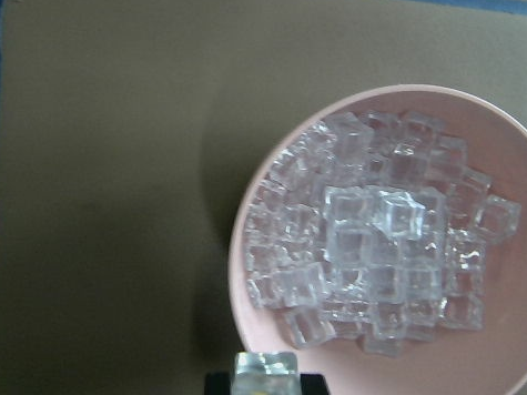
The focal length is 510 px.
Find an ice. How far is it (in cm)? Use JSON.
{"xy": [310, 331], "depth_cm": 33.7}
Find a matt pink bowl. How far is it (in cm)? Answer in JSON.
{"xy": [492, 361], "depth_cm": 32.4}
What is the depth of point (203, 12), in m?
0.358
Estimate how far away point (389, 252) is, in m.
0.324
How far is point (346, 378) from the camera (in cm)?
33.8
